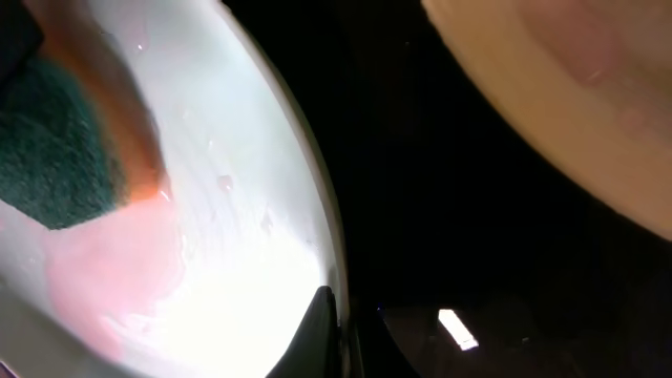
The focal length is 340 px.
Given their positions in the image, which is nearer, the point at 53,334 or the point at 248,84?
the point at 248,84

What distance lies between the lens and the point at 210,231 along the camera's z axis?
110 millimetres

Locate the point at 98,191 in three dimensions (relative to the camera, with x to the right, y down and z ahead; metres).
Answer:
(-0.074, 0.001, 0.106)

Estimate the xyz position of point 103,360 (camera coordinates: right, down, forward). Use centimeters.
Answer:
(-10.8, 8.1, 15.8)

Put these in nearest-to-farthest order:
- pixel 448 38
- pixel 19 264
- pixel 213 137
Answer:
pixel 448 38 < pixel 213 137 < pixel 19 264

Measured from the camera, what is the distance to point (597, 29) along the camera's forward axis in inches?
2.52

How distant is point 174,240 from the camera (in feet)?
0.382

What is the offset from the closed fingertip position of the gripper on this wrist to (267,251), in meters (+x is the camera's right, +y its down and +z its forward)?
(-0.020, -0.015, 0.010)

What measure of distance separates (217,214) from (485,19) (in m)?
0.088

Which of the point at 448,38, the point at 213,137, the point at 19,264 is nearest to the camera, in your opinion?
the point at 448,38

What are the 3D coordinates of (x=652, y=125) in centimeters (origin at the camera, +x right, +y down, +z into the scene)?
(6.2, -1.2, 6.6)

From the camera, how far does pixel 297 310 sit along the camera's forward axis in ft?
0.352

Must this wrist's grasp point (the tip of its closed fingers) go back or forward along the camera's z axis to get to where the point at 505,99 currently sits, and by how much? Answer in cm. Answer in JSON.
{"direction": "back", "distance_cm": 2.2}

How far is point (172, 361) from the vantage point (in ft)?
0.461

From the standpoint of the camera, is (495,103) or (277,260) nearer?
(495,103)

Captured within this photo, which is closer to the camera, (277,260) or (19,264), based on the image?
(277,260)

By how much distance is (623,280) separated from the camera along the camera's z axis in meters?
0.077

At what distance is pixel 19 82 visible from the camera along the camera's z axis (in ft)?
0.292

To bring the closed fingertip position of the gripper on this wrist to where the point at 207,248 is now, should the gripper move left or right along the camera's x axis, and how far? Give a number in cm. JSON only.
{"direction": "left", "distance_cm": 4.1}

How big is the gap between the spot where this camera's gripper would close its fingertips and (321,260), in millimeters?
14

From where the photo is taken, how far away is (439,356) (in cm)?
10.0

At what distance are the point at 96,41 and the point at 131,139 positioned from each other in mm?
29

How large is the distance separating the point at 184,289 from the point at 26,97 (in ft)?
0.246

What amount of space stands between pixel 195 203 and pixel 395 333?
0.242 feet

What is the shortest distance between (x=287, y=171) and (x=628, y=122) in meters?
0.076

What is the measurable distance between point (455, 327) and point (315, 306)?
4.3 centimetres

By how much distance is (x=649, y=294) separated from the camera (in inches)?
2.98
